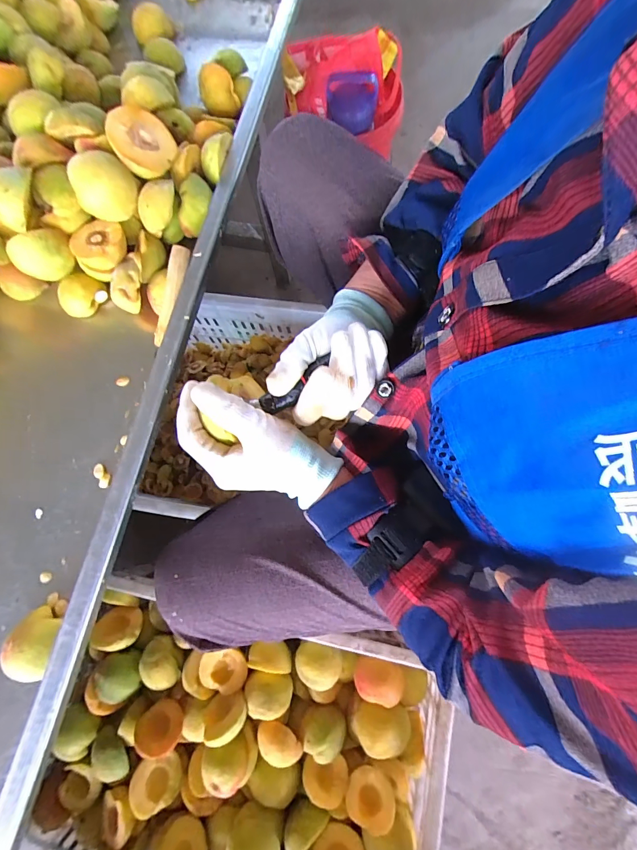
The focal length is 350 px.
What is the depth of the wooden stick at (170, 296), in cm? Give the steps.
Edge pixels: (182, 246), (157, 347)
Physical span ≈ 12.0 cm
Apparent span = √((182 − 157)² + (347 − 246)²) = 104 px
Depth = focal length × physical span / apparent span = 350 × 12.0 / 104 = 40.4 cm
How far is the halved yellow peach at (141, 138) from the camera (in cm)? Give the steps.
Edge pixels: (111, 110), (169, 171)
Physical span ≈ 9.5 cm
Apparent span = √((169 − 111)² + (171 − 110)²) = 84 px
Depth = focal length × physical span / apparent span = 350 × 9.5 / 84 = 39.6 cm
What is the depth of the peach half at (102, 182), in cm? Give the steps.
Edge pixels: (102, 150), (102, 220)
Physical span ≈ 7.7 cm
Apparent span = 220 − 150 = 70 px
Depth = focal length × physical span / apparent span = 350 × 7.7 / 70 = 38.5 cm
